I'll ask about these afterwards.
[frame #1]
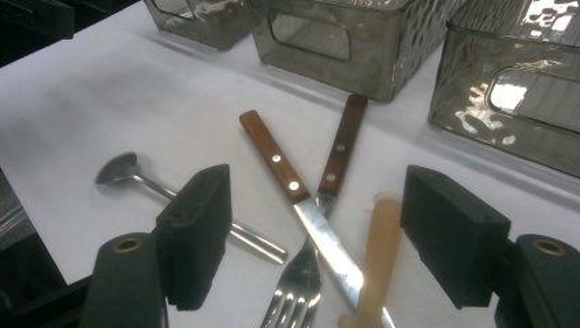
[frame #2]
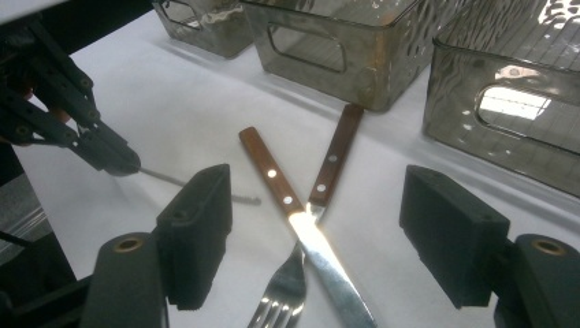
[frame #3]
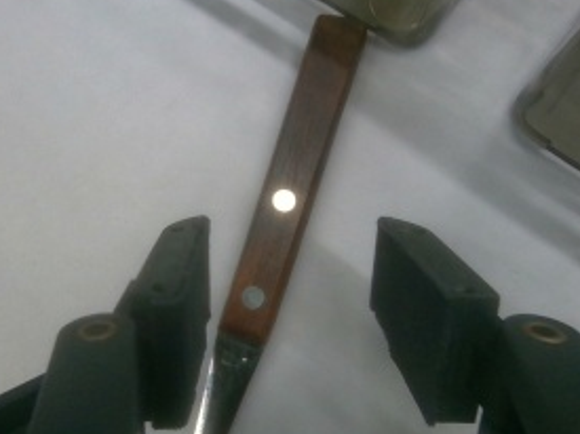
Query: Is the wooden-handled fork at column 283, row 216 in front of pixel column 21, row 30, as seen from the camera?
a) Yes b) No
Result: a
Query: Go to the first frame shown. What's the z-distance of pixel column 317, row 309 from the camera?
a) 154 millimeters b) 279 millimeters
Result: a
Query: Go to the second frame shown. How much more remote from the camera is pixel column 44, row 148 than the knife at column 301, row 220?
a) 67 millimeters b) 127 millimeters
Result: b
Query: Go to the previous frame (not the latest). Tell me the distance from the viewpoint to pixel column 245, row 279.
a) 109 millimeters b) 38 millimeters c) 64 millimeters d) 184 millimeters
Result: d
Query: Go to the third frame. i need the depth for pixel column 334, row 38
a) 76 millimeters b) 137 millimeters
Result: b
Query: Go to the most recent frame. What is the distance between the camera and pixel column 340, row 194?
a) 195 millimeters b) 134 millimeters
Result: b
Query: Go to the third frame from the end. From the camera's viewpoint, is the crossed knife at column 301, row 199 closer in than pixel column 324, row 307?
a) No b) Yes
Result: a
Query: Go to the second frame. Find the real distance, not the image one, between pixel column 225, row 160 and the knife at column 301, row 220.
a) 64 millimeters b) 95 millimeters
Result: b
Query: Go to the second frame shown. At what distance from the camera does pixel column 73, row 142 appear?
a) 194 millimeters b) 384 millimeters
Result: a
